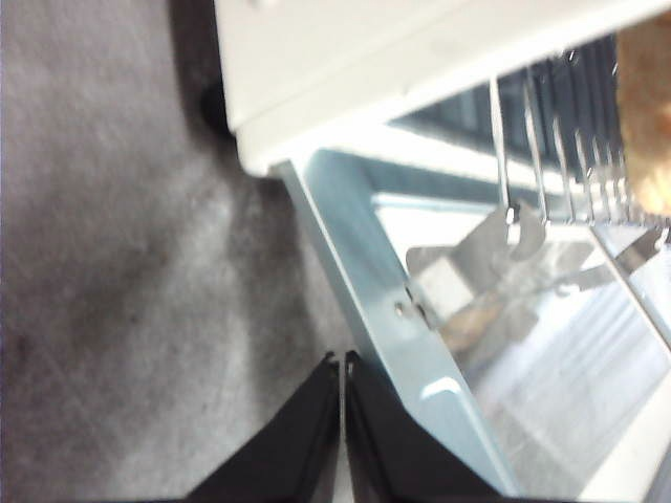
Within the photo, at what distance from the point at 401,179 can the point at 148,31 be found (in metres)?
0.104

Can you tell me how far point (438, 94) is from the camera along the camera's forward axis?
0.338 feet

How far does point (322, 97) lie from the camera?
114 mm

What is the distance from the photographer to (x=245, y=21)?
12.2 centimetres

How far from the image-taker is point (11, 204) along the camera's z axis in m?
0.125

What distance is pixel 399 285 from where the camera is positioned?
0.153m

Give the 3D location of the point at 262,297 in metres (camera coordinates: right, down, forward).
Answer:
(-0.031, 0.017, 0.180)

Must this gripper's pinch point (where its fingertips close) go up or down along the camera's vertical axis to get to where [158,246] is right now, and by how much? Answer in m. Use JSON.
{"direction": "up", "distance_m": 0.029}

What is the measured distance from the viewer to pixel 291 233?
0.643 ft

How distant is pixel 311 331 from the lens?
19.6 centimetres

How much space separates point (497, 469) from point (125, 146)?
0.157 metres

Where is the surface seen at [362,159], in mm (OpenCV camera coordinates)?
(7, -34, 176)

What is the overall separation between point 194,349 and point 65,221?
5.5cm

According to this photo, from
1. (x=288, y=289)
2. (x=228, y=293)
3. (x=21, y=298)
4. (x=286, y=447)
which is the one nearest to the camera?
(x=286, y=447)

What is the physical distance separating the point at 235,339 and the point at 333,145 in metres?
0.076

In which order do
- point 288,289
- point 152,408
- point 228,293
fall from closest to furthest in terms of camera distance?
1. point 152,408
2. point 228,293
3. point 288,289

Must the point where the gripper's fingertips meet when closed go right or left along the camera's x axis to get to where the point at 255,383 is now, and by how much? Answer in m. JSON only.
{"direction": "left", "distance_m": 0.032}

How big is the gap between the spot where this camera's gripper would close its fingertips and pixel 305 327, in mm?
63

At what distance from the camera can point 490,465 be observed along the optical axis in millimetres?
151

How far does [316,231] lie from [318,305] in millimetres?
78

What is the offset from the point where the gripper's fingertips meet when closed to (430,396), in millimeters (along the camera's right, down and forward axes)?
(25, 14, 2)

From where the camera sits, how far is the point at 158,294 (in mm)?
151

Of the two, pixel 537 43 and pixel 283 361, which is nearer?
pixel 537 43

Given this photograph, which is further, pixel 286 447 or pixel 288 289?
pixel 288 289

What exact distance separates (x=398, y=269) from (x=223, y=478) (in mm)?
100

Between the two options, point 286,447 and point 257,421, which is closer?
point 286,447

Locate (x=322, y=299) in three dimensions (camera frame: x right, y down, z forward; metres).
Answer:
(-0.009, 0.020, 0.203)
